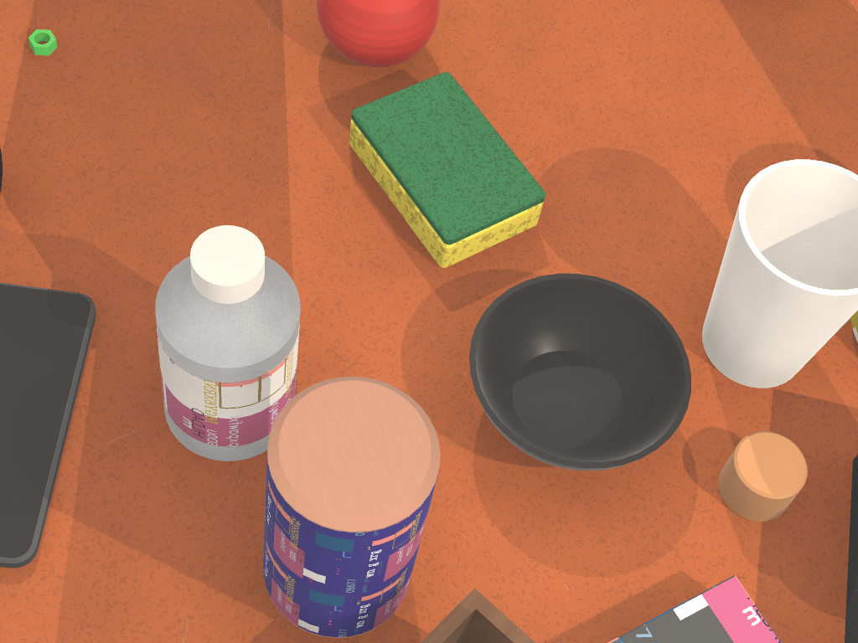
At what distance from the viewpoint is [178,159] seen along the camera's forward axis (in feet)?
2.50

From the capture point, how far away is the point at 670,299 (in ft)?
2.45

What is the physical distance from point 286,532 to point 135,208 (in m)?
0.25

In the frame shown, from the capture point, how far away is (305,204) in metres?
0.75

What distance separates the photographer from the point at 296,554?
56.6 cm

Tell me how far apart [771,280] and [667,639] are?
0.539 feet

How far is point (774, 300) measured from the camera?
0.65 meters

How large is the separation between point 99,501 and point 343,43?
0.928ft

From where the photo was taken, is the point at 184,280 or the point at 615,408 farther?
the point at 615,408

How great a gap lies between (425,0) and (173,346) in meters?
0.27

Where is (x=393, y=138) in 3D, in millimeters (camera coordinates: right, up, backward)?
(-19, 95, -749)

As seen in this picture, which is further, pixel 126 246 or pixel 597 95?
pixel 597 95

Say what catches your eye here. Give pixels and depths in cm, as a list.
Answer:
- can (346, 503): 53.2 cm
- cup (803, 244): 71.0 cm

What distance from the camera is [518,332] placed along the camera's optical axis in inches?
27.91

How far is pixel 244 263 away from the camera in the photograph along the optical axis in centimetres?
58.1

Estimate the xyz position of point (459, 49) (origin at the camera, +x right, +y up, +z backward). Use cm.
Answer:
(1.8, 15.6, -82.5)

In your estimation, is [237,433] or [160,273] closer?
[237,433]

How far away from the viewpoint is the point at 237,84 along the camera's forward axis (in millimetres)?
792
